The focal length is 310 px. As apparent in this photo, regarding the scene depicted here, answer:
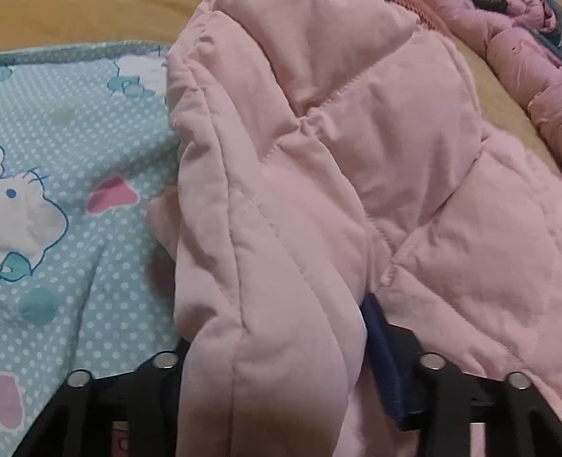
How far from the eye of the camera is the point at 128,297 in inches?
5.00

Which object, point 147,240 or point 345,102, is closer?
point 345,102

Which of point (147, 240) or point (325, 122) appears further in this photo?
point (147, 240)

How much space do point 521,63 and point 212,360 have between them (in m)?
1.141

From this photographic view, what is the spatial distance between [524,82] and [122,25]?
106.2 cm

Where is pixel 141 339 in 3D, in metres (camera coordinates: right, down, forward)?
(-0.063, 0.049, 0.121)

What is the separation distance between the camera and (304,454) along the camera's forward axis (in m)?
0.065

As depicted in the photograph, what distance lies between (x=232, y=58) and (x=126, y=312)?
0.119 metres

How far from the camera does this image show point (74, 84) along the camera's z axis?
6.65 inches

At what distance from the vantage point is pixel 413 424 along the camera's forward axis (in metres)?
0.059

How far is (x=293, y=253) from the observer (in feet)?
0.300

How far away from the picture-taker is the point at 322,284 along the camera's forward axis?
0.091 meters

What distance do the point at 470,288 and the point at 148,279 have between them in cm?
14.7

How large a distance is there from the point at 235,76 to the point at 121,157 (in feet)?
0.284

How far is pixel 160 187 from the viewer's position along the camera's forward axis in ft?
0.519

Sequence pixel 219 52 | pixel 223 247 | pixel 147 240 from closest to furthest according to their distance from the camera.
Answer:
pixel 223 247 → pixel 219 52 → pixel 147 240

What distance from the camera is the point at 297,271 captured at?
3.50 inches

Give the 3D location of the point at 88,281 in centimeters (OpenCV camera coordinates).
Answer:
(-9.1, 2.4, 12.2)

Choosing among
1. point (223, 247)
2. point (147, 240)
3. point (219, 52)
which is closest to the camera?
point (223, 247)

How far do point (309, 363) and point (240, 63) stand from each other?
11.2 cm

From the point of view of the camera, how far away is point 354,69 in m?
0.118

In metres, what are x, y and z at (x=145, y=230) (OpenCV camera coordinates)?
(-0.069, 0.001, 0.145)

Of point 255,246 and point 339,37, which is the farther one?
point 339,37
